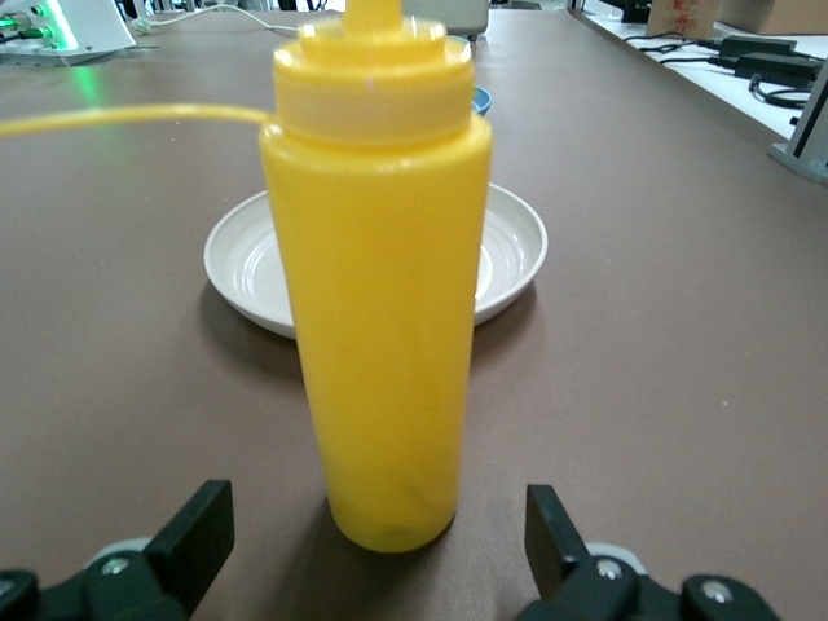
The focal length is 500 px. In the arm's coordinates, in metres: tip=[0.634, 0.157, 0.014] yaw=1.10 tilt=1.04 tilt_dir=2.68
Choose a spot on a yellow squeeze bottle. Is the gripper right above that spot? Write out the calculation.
Yellow squeeze bottle: at (375, 145)
Where the gripper would land: (384, 495)
Error right in the image ≈ 0.006 m
Error up in the image ≈ -0.010 m (measured in the arm's xy plane; from this camera angle, the point appears above the landing spot)
Image right, in the arm's axes = (cos(yaw), sin(yaw)) = (cos(1.10), sin(1.10)) = (0.454, 0.891)
Image up, in the arm's axes = (-sin(yaw), cos(yaw)) = (-0.891, 0.454)
Move = error right * image right + error up * image up = 0.006 * (0.454, 0.891) + (-0.010) * (-0.891, 0.454) = (0.012, 0.001) m
New position = tip + move = (0.634, 0.157) + (0.012, 0.001) = (0.646, 0.158) m
Distance to move = sqrt(0.012^2 + 0.001^2) = 0.012 m
Lined up (within 0.02 m)? 0.012 < 0.02, so yes
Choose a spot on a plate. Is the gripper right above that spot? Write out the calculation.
Plate: at (242, 261)
Where the gripper would land: (384, 495)
Error right in the image ≈ -0.089 m
Error up in the image ≈ 0.160 m
Image right, in the arm's axes = (cos(yaw), sin(yaw)) = (cos(1.10), sin(1.10)) = (0.454, 0.891)
Image up, in the arm's axes = (-sin(yaw), cos(yaw)) = (-0.891, 0.454)
Move = error right * image right + error up * image up = -0.089 * (0.454, 0.891) + 0.160 * (-0.891, 0.454) = (-0.183, -0.007) m
New position = tip + move = (0.634, 0.157) + (-0.183, -0.007) = (0.451, 0.150) m
Distance to move = sqrt((-0.183)^2 + (-0.007)^2) = 0.183 m
Lined up (within 0.02 m)? 0.183 >= 0.02, so no
